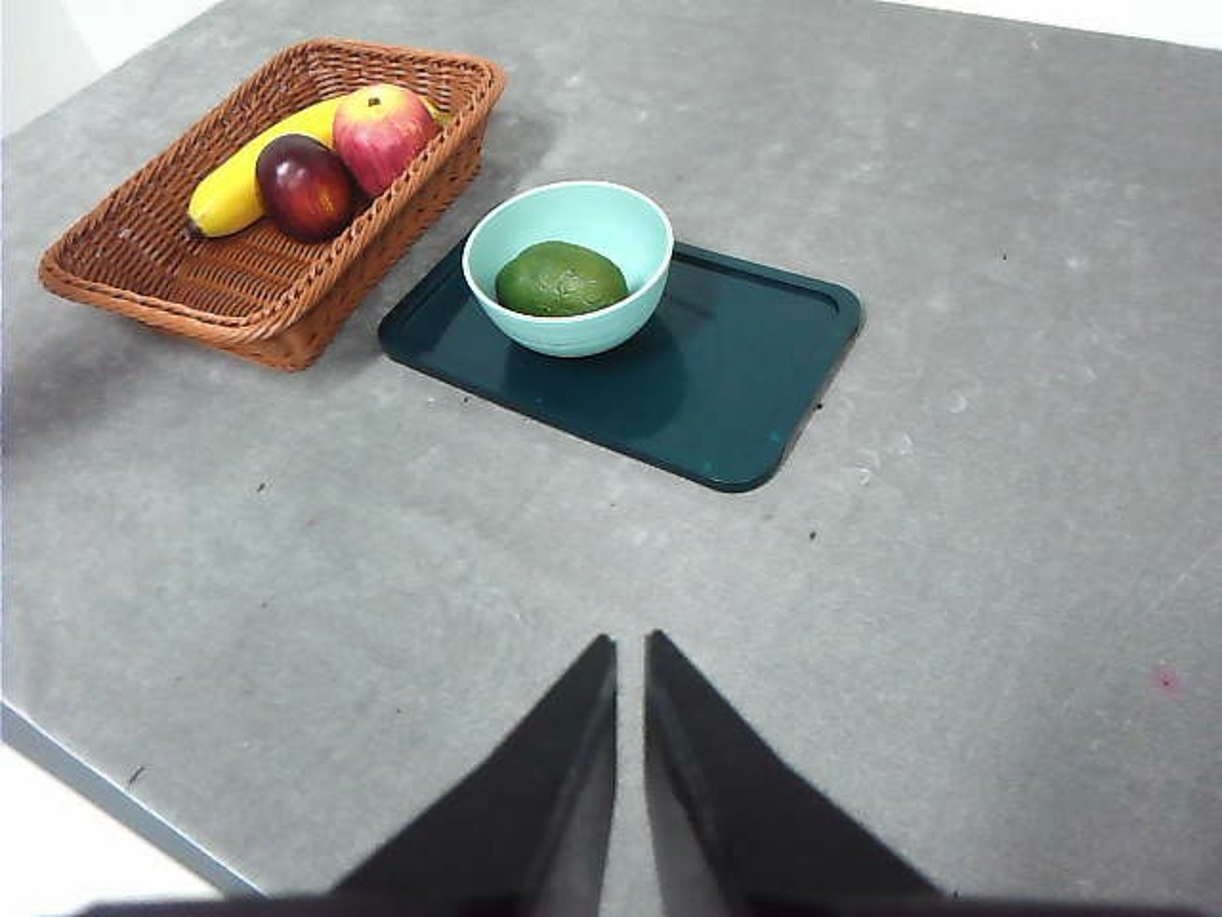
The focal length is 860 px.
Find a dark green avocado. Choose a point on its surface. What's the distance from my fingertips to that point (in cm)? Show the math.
Where the fingertips would meet: at (633, 662), depth ~ 12.3 cm
Dark green avocado: at (560, 281), depth ~ 48.1 cm
Forward = object depth - fingertip depth = 48.1 - 12.3 = 35.8 cm
Right of the fingertips ~ -3.8 cm
Down from the fingertips ~ -12.7 cm
Total distance = sqrt(forward**2 + right**2 + down**2) = sqrt(35.8**2 + (-3.8)**2 + (-12.7)**2) = 38.2 cm
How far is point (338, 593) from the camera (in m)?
0.434
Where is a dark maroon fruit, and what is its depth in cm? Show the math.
Position in the image: (304, 182)
Opposite edges: (266, 207), (343, 168)
Size in pixels = sqrt((343 - 266)**2 + (207 - 168)**2) = 86 px
Physical size ~ 5.6 cm
Depth = focal length * physical size / size in pixels = 860 * 5.6 / 86 = 56.0 cm
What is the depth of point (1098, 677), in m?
0.371
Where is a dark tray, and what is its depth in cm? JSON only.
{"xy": [736, 371], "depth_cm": 49.5}
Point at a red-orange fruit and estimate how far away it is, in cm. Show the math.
Position in the image: (382, 136)
Opposite edges: (344, 164), (415, 92)
Size in pixels = sqrt((415 - 344)**2 + (164 - 92)**2) = 101 px
Physical size ~ 6.8 cm
Depth = focal length * physical size / size in pixels = 860 * 6.8 / 101 = 57.9 cm
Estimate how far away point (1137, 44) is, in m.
0.665
